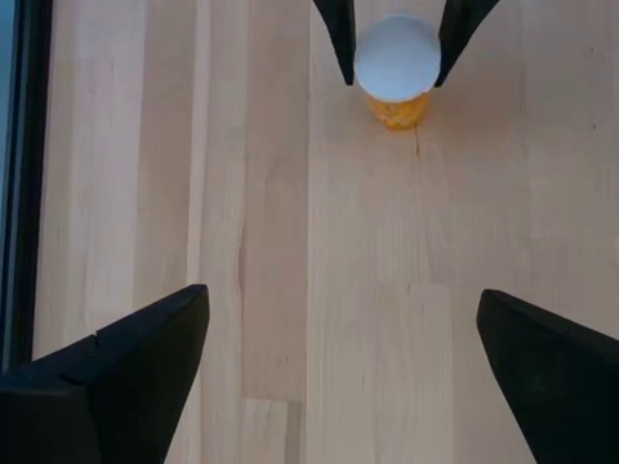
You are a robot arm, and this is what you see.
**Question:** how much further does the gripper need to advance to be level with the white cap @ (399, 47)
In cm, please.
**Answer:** 14.0 centimetres.

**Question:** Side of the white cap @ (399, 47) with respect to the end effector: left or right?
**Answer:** Right.

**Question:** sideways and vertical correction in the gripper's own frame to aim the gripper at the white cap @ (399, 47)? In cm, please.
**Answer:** 3.7 centimetres right, 7.4 centimetres up.

